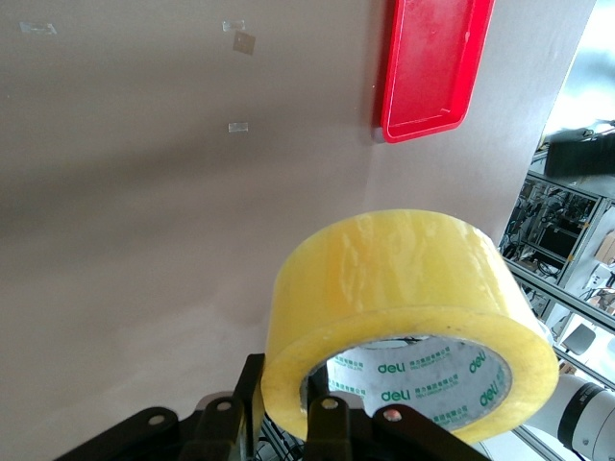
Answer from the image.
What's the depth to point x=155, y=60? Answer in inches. 17.6
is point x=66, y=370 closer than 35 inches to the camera yes
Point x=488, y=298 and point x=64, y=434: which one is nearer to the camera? point x=488, y=298
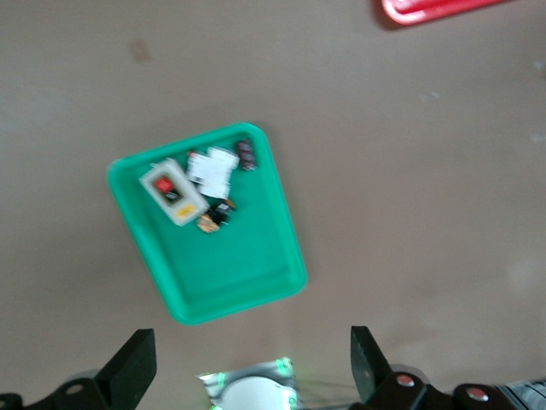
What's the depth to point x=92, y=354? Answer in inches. 26.0
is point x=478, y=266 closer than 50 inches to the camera yes
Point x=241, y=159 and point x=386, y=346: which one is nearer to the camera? point x=241, y=159
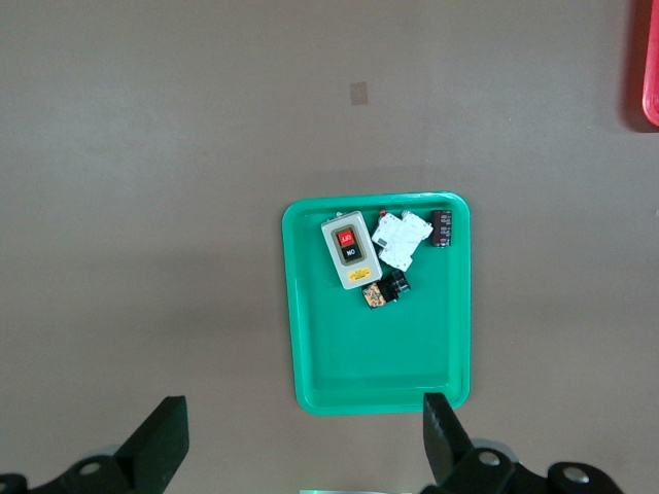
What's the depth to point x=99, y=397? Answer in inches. 25.6
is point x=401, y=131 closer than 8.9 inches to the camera no
